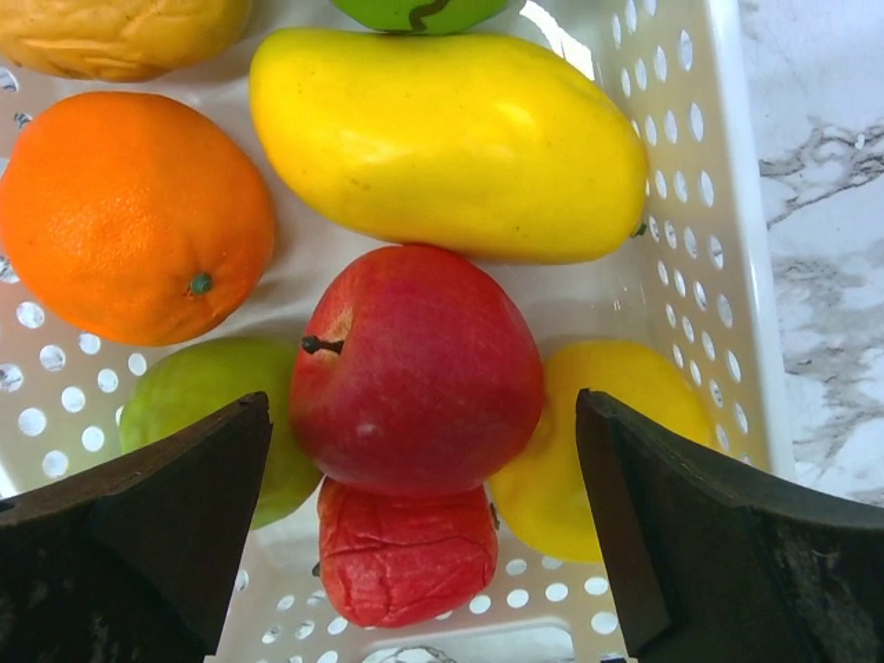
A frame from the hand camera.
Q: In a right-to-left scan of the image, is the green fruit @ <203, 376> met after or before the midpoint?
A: after
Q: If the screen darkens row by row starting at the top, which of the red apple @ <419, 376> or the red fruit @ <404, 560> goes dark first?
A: the red apple
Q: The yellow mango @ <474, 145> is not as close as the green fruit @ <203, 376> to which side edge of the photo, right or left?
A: left
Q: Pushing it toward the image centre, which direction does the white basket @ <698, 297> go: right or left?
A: left
